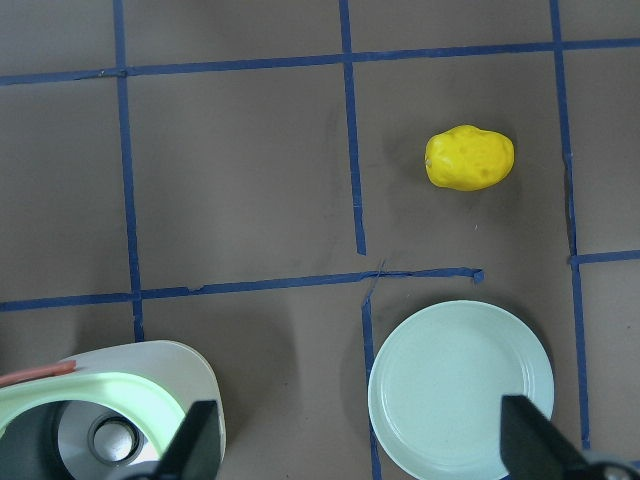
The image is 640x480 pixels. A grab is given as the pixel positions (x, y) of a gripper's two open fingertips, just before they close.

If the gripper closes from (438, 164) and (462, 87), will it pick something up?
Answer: No

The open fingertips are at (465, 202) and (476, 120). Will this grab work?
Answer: Yes

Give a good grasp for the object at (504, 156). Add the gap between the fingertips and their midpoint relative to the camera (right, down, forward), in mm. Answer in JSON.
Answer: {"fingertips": [[455, 199], [474, 121]], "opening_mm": 85, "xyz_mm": [147, -80, 486]}

